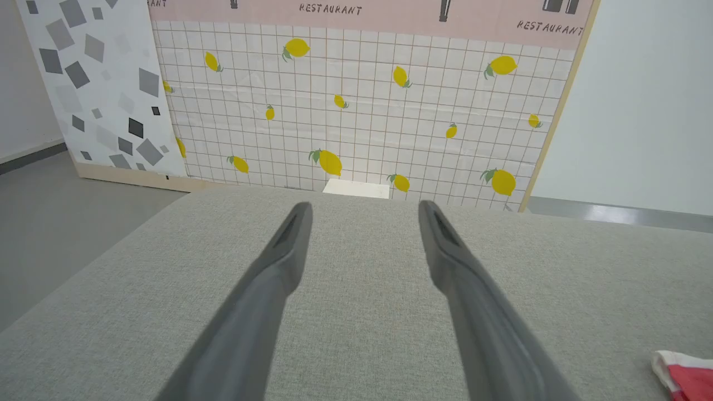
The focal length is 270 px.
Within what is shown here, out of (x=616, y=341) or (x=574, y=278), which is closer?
(x=616, y=341)

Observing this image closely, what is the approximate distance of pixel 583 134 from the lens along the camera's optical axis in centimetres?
94.8

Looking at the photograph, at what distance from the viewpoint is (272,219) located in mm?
364

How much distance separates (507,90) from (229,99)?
33.55 inches

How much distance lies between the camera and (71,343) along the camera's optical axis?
0.670ft

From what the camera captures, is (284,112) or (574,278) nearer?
(574,278)

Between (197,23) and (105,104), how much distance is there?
49.6 cm

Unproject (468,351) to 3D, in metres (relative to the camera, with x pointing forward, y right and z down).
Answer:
(0.062, 0.027, 0.038)

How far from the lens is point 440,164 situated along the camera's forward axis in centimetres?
88.9

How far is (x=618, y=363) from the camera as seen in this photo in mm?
203

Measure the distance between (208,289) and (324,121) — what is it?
2.281 ft

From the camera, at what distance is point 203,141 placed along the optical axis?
0.96 m

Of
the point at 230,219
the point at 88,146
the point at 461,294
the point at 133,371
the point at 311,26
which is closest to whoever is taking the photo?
the point at 461,294

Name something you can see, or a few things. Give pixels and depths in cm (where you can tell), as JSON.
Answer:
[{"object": "garment", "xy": [685, 373]}, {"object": "lemon-patterned tiled panel", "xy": [356, 106], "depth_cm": 83.8}]

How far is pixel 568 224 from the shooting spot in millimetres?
405

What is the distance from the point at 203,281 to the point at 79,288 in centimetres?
12.8

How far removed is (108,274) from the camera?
0.905ft

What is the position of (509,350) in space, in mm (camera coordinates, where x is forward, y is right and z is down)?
(53, 31, 33)
